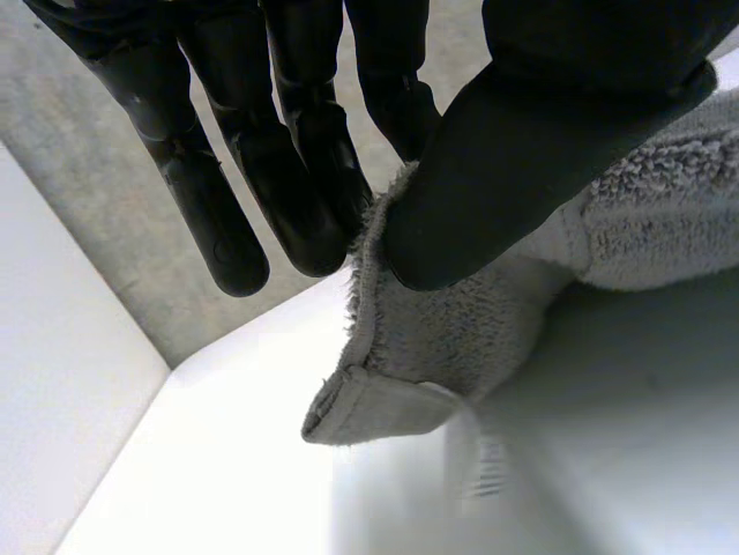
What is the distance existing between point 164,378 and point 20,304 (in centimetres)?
22.4

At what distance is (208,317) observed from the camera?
0.688 meters

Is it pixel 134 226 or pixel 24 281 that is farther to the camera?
pixel 134 226

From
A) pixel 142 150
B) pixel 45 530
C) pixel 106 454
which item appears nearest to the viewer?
pixel 45 530

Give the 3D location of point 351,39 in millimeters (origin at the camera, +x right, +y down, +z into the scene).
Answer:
(-26, -333, 622)

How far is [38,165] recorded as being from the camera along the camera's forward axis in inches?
23.79

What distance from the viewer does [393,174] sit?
2.215 ft

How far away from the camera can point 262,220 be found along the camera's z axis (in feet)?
2.176

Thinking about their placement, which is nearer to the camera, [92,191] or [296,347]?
[296,347]

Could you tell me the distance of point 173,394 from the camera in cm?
56.1

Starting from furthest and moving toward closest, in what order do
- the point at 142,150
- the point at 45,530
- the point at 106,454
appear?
the point at 142,150, the point at 106,454, the point at 45,530

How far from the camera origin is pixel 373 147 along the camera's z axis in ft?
2.171

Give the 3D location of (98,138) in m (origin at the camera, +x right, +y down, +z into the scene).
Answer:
(-0.367, -0.193, 0.607)

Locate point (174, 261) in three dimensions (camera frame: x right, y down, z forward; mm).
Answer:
(-286, -28, 661)

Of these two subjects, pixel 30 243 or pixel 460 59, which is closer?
pixel 30 243

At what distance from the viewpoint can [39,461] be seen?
1.256ft

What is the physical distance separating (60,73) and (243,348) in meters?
0.428

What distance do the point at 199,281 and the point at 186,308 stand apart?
0.046m

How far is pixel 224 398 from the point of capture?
0.463 m

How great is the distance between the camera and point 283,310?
2.148 feet

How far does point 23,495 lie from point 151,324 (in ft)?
1.131

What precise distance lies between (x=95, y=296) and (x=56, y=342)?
12.8 cm

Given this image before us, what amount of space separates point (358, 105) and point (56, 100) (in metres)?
0.399
